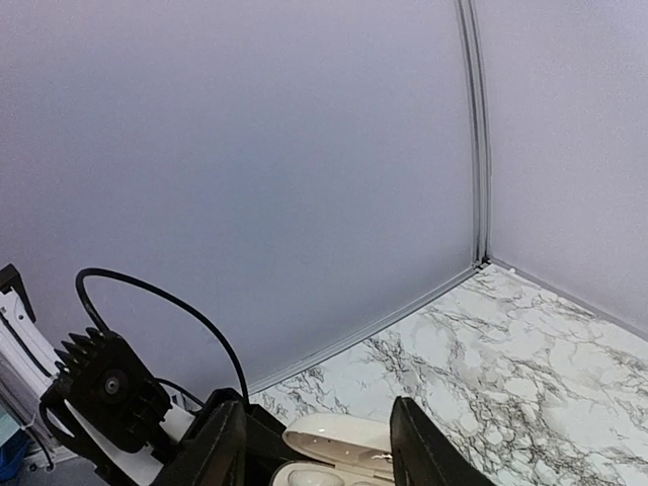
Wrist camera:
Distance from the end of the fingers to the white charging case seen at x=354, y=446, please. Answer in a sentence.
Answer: From the fingertips, the distance to the white charging case seen at x=354, y=446 comes to 19 mm.
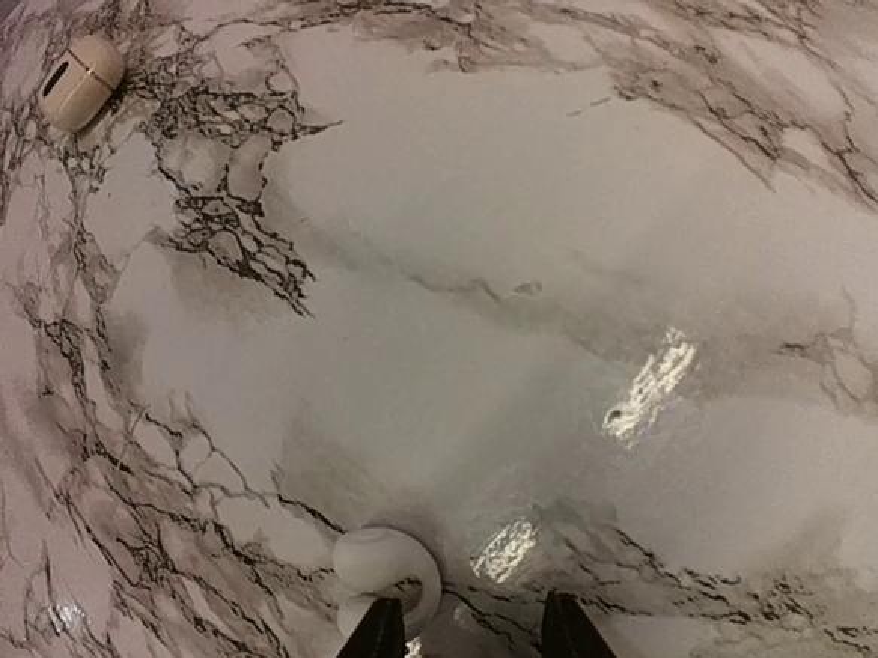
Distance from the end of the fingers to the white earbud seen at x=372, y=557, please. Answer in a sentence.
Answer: From the fingertips, the distance to the white earbud seen at x=372, y=557 comes to 24 mm.
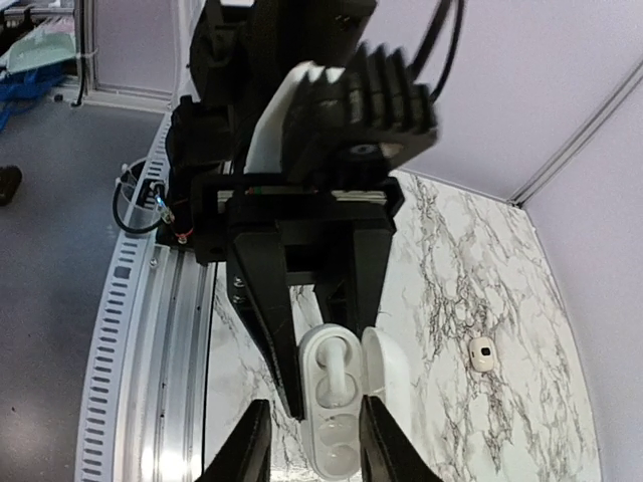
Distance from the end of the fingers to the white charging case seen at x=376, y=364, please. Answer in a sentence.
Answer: From the fingertips, the distance to the white charging case seen at x=376, y=364 comes to 31 mm.
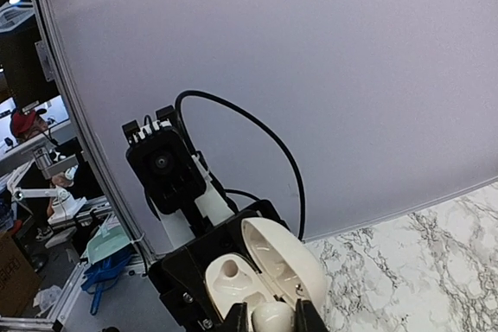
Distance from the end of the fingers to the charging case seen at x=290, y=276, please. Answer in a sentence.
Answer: From the fingertips, the distance to the charging case seen at x=290, y=276 comes to 22 mm.
